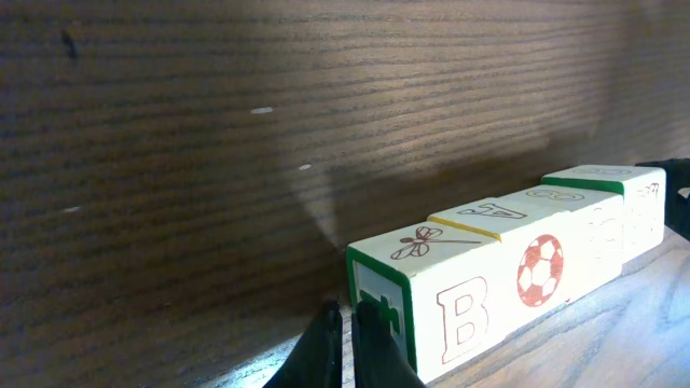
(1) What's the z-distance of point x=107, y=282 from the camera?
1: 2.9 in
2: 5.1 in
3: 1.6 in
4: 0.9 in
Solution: 1: 2.9 in
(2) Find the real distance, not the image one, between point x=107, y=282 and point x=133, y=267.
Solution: 0.2 in
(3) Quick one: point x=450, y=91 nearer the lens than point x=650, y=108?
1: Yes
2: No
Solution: 1: Yes
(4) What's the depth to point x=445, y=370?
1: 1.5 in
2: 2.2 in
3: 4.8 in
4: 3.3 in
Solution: 4: 3.3 in
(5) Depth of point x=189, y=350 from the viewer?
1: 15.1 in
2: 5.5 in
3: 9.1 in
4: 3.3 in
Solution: 4: 3.3 in
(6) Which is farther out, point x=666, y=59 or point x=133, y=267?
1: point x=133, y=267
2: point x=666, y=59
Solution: 2: point x=666, y=59
